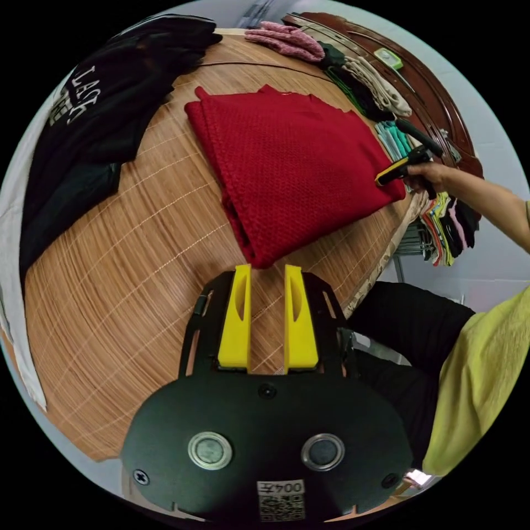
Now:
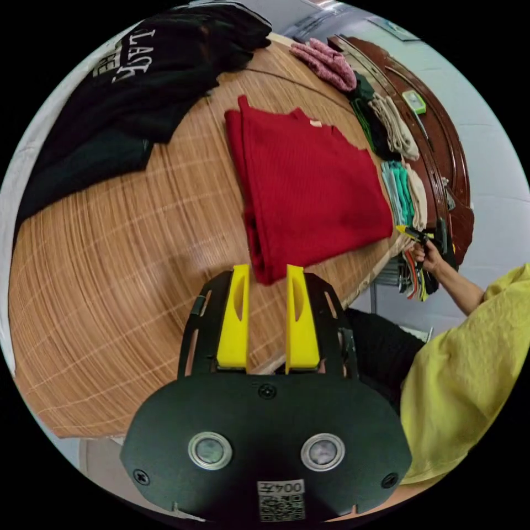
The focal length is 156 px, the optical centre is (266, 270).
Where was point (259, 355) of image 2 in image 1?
[274, 359]
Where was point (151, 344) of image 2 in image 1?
[158, 362]
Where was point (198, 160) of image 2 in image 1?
[166, 165]
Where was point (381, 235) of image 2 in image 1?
[392, 198]
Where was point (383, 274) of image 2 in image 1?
[404, 244]
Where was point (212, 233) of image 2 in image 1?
[193, 235]
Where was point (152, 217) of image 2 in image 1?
[132, 236]
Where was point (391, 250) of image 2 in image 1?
[407, 215]
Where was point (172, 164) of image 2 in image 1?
[141, 177]
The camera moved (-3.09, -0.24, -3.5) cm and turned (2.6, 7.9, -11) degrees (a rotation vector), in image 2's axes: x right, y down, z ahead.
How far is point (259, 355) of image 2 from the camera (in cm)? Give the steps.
Same point in image 1: (274, 359)
Lens distortion: too large to triangulate
Estimated depth: about 25.0 cm
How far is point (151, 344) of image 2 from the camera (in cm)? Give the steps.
Same point in image 1: (158, 362)
Lens distortion: too large to triangulate
Estimated depth: about 16.8 cm
